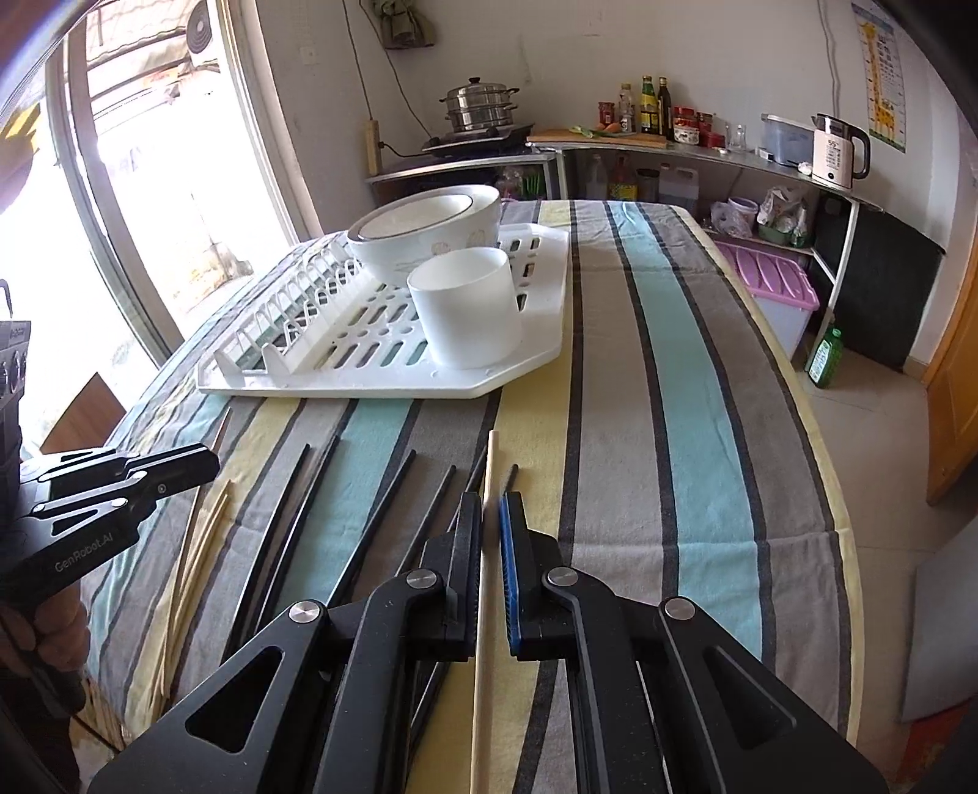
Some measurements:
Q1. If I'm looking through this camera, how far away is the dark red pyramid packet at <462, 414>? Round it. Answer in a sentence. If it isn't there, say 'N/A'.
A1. N/A

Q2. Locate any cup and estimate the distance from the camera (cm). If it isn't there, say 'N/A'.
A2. <467, 313>, 22 centimetres

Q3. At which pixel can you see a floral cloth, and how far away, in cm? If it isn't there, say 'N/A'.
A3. N/A

